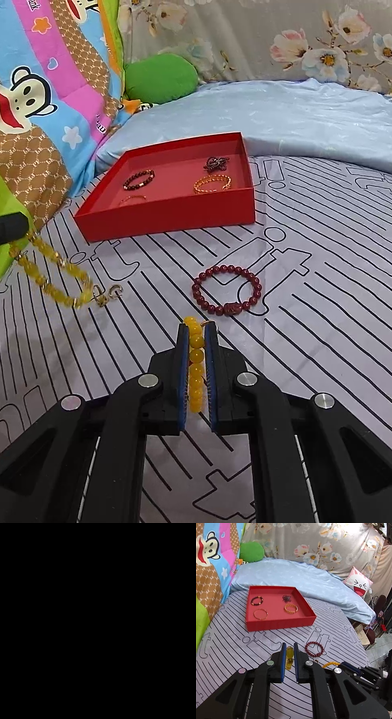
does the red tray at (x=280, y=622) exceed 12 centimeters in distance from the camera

yes

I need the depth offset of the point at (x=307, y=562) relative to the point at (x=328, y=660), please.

79.9 centimeters

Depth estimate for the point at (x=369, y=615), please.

64.9 centimeters

